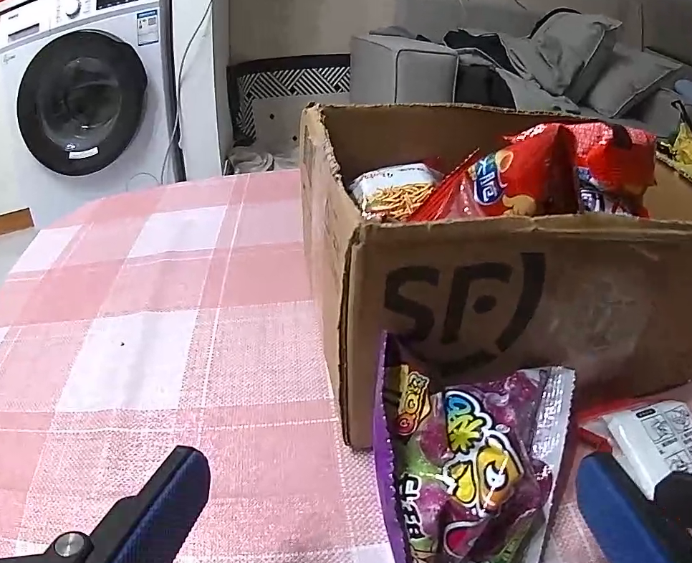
Does the surface at (405, 413) appear deeper in the image than the surface at (392, 160)?

no

Check the photo: how much farther is the surface at (374, 185) than the surface at (599, 261)? (in millimetres)

The gap is 141 mm.

Need depth of the surface at (309, 436) from the camera. (in millimetres)

Its depth is about 224 mm.

Distance of the surface at (604, 89) from the lens? (in millimetres)

Looks like 1873 mm.

More than 310 mm between the camera and the surface at (435, 234)?

no

Not the pixel distance, the real one: how far is the surface at (405, 413) from the surface at (604, 89)? (in millimetres)

The distance is about 2418 mm.

